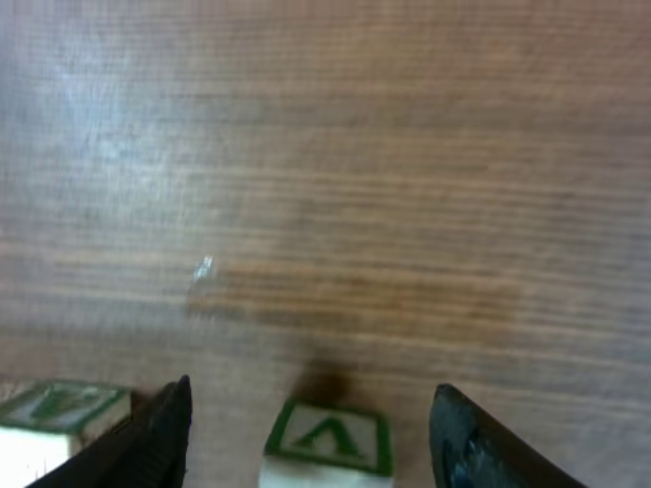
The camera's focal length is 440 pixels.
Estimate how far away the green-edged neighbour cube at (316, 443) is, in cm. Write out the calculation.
Real span ~ 3.0 cm
Edge pixels: (267, 443), (389, 443)
Span in the image = 389 - 267 = 122 px
Depth = focal length * real span / span in the image = 440 * 3.0 / 122 = 10.8 cm
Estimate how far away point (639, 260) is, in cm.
11.2
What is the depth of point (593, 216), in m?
0.11
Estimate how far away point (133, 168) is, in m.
0.13
